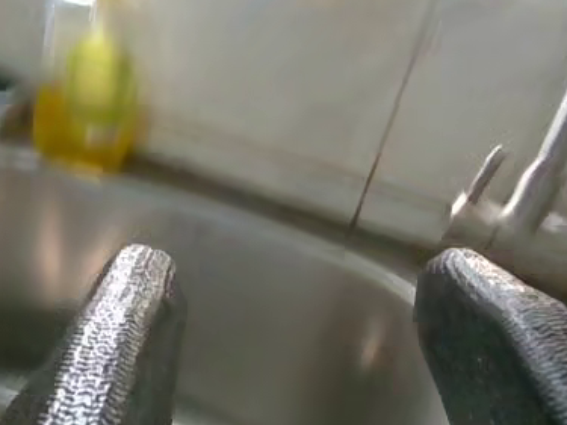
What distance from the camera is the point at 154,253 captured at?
3.62 inches

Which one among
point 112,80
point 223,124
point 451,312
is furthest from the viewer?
point 223,124

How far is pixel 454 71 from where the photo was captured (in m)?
0.45

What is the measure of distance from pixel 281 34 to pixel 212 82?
64mm

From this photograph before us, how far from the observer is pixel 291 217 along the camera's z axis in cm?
46.6

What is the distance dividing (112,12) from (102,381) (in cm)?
38.7

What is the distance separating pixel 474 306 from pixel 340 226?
39.6cm

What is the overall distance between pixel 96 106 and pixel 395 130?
218 millimetres

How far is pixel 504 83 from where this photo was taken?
1.456ft

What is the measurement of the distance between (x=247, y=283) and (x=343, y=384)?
0.321ft

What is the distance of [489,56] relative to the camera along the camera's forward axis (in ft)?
1.44

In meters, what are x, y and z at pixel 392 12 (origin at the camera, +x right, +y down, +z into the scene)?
(0.076, -0.140, 0.438)

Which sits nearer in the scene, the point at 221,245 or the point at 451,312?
the point at 451,312

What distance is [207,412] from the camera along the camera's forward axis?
1.563 ft

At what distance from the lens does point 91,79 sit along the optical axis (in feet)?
1.33

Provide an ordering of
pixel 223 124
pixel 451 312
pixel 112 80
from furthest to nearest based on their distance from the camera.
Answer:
pixel 223 124 > pixel 112 80 > pixel 451 312

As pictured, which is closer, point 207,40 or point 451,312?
point 451,312

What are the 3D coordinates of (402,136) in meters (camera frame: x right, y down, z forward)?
(0.089, -0.057, 0.466)

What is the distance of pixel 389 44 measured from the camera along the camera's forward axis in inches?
17.52

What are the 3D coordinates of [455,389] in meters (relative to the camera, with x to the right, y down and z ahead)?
(0.025, 0.026, 0.090)

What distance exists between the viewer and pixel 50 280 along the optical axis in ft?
1.45

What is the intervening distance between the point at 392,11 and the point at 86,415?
0.42m

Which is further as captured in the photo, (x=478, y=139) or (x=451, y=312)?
(x=478, y=139)
